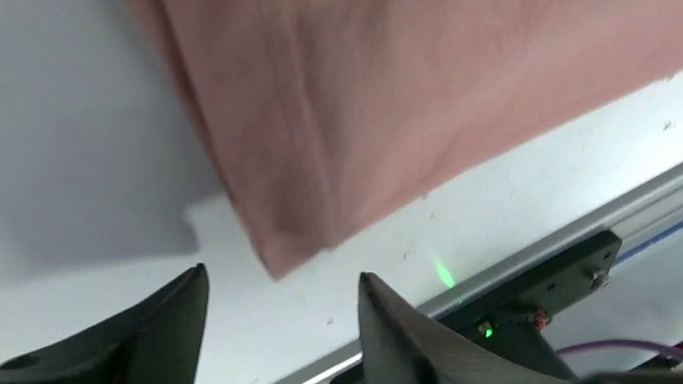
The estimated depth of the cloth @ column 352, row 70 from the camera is 0.131 m.
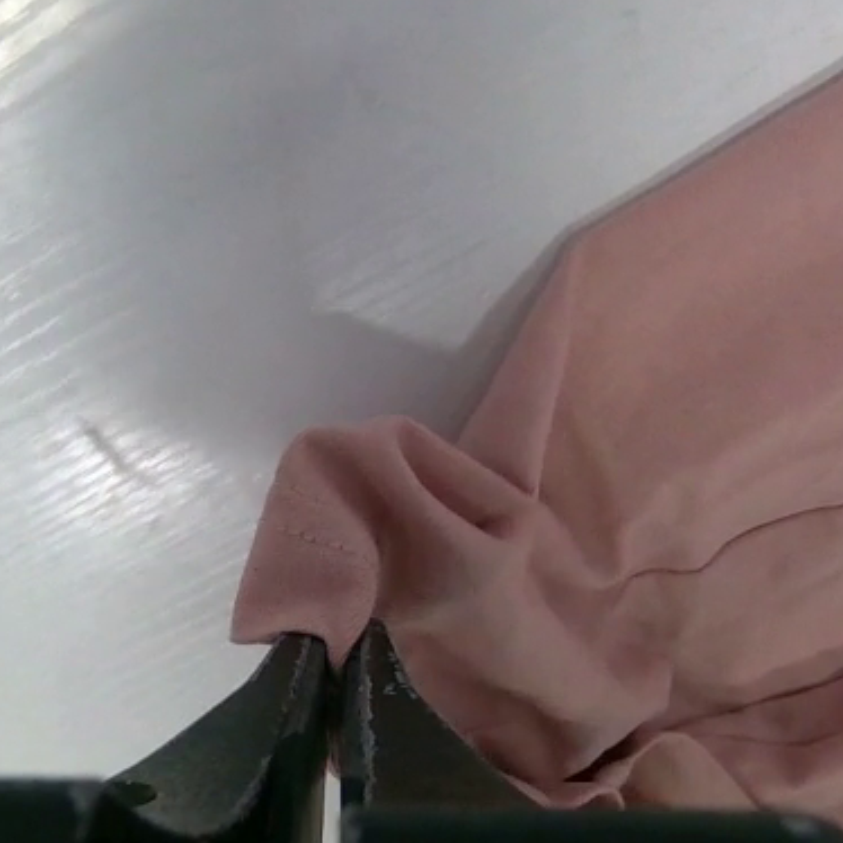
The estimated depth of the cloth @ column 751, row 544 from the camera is 0.203 m.
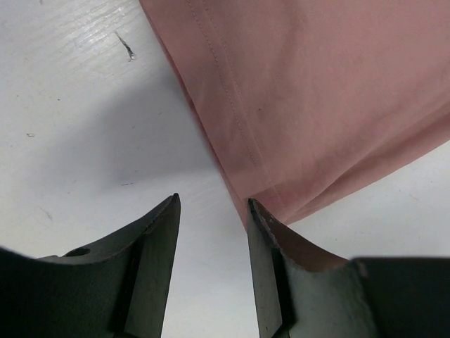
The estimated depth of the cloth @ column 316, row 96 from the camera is 0.164 m.
